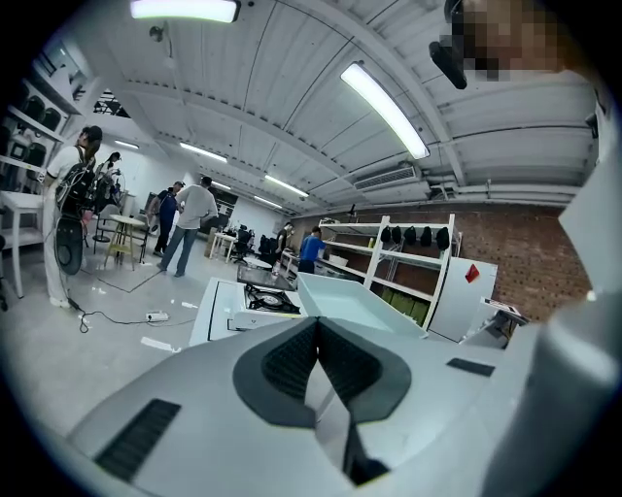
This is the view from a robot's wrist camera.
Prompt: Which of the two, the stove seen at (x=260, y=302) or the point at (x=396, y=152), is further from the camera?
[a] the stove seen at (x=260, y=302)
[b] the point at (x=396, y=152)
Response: [b] the point at (x=396, y=152)

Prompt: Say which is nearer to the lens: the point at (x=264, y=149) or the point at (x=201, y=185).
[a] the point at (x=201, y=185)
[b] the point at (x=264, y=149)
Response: [a] the point at (x=201, y=185)

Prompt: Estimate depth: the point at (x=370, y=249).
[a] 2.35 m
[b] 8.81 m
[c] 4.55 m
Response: [a] 2.35 m

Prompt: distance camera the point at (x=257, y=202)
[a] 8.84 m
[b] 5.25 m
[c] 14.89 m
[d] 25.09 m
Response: [b] 5.25 m

